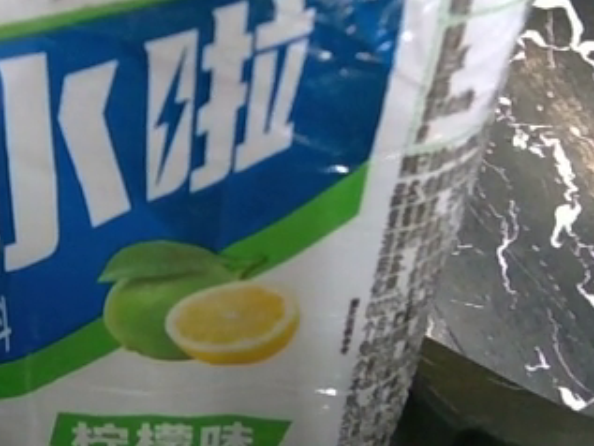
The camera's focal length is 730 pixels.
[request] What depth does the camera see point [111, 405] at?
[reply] Roughly 7.6 centimeters.
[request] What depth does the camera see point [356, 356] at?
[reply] Roughly 7.8 centimeters.
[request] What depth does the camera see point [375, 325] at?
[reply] Roughly 7.6 centimeters.
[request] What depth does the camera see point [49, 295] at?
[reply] Roughly 6.7 centimeters.
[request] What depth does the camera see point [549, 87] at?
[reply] Roughly 36.6 centimeters.
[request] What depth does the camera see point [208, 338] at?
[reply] Roughly 7.2 centimeters.
